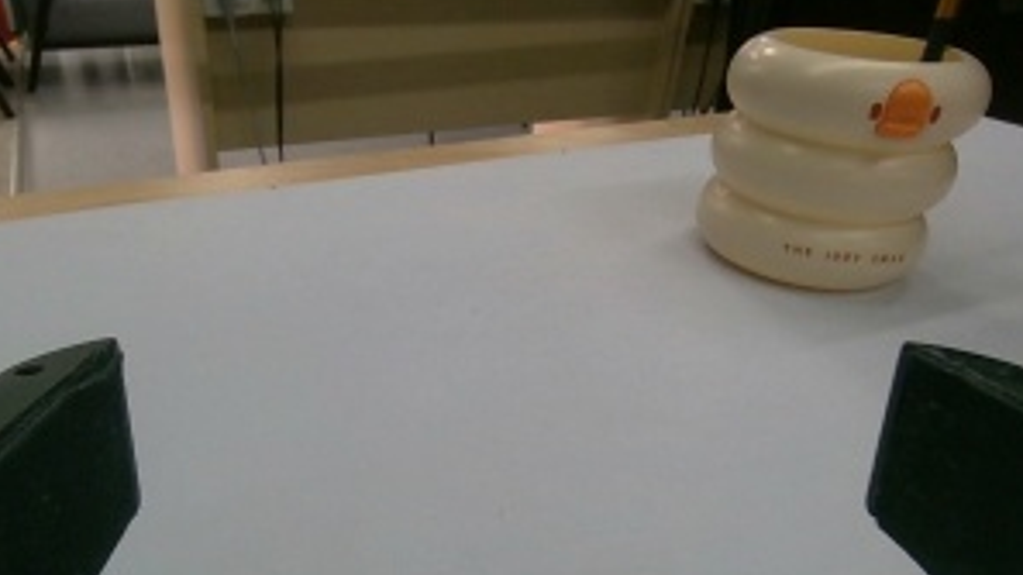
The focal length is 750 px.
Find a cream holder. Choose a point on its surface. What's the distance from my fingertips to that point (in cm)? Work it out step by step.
Where the fingertips would meet: pixel (491, 400), depth ~ 11.2 cm
Cream holder: pixel (842, 153), depth ~ 30.0 cm
Forward = object depth - fingertip depth = 30.0 - 11.2 = 18.8 cm
Right of the fingertips ~ 16.0 cm
Down from the fingertips ~ -8.9 cm
Distance = sqrt(forward**2 + right**2 + down**2) = sqrt(18.8**2 + 16.0**2 + (-8.9)**2) = 26.2 cm
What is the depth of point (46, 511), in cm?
7.2
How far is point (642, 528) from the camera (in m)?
0.205
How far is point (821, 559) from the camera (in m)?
0.198
